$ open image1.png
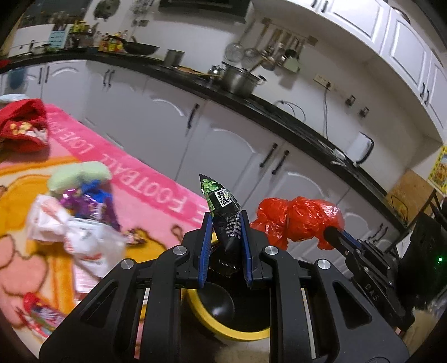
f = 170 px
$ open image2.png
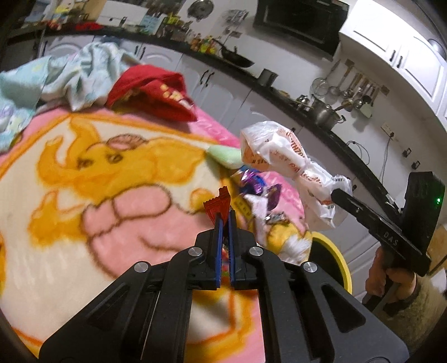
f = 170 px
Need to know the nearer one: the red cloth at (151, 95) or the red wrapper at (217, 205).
red wrapper

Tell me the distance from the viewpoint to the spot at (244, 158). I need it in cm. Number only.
19

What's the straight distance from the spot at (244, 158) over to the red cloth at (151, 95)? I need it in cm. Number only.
28

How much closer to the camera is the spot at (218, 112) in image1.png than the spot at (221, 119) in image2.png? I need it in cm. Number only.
42

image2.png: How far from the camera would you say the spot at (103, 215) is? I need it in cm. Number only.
16

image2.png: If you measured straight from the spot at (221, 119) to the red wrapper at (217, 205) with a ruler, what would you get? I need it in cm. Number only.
110

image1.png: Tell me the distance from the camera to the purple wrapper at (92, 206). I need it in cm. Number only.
20

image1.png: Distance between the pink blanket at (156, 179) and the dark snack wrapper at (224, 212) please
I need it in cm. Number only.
30

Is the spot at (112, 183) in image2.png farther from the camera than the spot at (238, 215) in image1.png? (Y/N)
Y

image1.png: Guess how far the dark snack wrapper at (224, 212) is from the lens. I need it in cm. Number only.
11

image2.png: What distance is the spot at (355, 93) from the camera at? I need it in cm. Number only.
93

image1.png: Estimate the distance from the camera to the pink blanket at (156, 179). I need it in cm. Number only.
37

